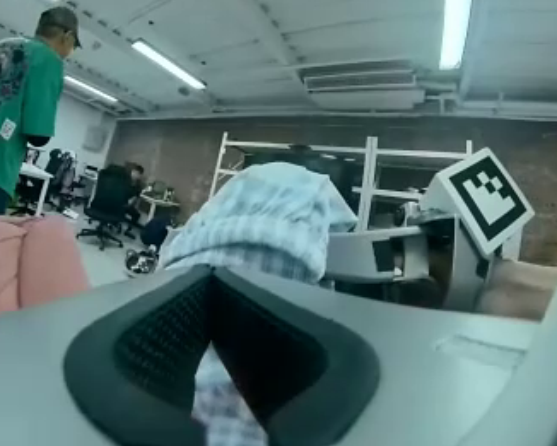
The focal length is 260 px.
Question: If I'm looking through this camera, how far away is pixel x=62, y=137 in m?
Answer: approx. 3.57 metres

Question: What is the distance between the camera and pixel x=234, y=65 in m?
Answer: approx. 3.21 metres

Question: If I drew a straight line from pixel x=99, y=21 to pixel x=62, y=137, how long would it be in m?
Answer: approx. 2.56 metres

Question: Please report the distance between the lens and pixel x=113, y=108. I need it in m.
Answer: approx. 4.22 metres

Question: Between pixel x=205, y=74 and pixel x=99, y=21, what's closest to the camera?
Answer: pixel x=99, y=21

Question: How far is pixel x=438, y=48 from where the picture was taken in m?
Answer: approx. 2.32 metres

